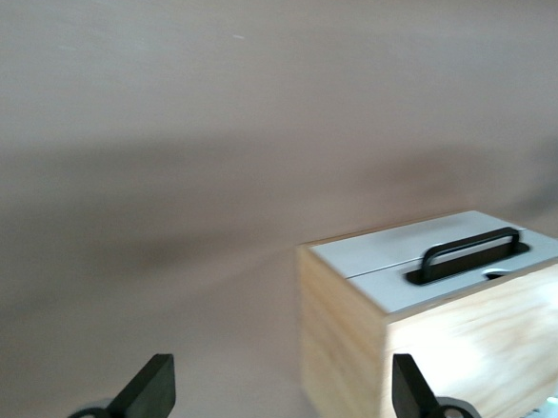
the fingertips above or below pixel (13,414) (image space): Above.
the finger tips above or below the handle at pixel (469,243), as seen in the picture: Below.
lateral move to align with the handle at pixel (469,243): 7.9 inches right.
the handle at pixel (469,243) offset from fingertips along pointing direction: 10.6 inches.
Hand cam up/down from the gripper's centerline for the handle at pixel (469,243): Up.
